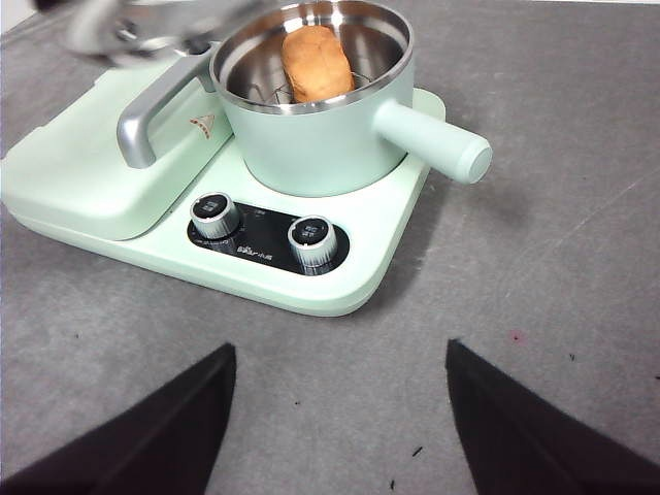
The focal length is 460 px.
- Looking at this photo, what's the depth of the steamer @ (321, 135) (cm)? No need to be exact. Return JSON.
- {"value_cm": 33}
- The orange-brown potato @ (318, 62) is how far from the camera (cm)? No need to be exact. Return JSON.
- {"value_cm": 35}
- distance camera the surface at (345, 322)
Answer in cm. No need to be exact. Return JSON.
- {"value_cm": 36}
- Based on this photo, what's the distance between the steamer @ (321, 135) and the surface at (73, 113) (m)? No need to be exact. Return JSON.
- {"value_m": 0.27}
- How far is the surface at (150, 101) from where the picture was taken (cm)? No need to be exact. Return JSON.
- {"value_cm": 37}
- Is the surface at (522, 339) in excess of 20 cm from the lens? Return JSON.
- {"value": true}
